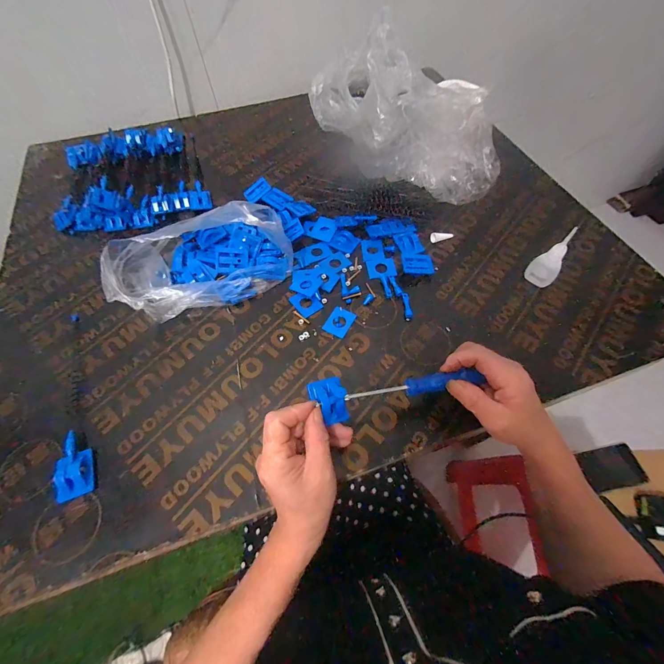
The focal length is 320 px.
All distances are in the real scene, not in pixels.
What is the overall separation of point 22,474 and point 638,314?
0.771m

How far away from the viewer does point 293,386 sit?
390mm

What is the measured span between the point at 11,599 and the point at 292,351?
34.8 centimetres

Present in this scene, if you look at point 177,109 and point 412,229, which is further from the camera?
point 177,109

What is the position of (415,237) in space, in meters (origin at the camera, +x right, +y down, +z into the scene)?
(0.130, -0.148, 0.504)

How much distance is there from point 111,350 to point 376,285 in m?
0.368

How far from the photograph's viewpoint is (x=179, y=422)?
1.225 feet

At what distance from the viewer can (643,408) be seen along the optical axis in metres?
1.115

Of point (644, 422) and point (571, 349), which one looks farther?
point (644, 422)

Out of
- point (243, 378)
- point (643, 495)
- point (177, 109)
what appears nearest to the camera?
point (243, 378)

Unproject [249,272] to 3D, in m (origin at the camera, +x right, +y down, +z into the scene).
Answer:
(-0.118, -0.085, 0.459)

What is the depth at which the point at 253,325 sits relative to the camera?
1.427ft

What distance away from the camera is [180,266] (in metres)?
0.466

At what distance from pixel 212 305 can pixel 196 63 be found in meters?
0.588

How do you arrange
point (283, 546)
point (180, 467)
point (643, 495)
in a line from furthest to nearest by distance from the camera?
point (643, 495)
point (180, 467)
point (283, 546)

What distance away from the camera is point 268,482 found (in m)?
0.265

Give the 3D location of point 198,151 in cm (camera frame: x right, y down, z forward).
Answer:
(-26.7, -36.3, 64.5)

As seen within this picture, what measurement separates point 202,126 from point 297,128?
215 mm

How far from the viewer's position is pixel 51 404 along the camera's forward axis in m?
0.380

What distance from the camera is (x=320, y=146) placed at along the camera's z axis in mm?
633

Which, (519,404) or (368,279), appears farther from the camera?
(368,279)

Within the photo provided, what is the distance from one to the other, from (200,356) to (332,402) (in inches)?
7.87

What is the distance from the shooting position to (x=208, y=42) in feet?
2.157
